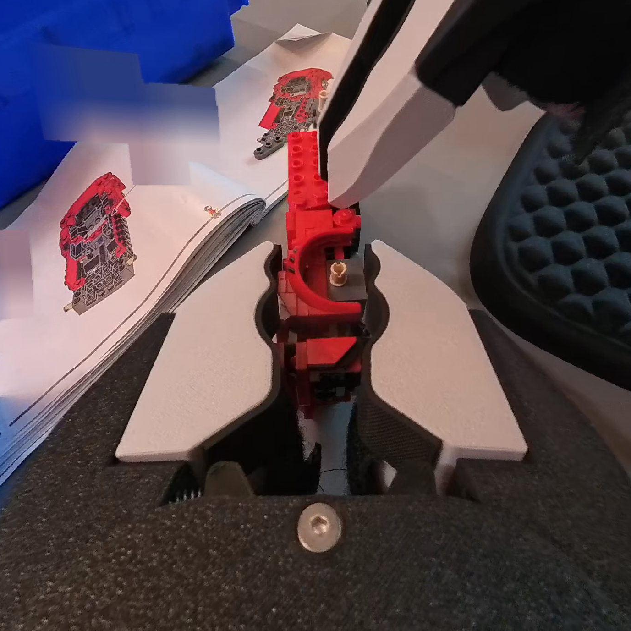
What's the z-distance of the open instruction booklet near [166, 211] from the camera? The depth of the open instruction booklet near [166, 211] is 0.199 metres.
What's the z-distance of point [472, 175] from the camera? The depth of point [472, 175] is 0.216 metres.
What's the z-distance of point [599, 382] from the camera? The depth of point [599, 382] is 0.161 metres.
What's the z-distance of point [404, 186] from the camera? The depth of point [404, 186] is 0.217 metres.
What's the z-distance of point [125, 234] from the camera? The depth of point [125, 234] is 0.204 metres.
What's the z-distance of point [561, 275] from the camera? The depth of point [561, 275] is 0.162 metres.
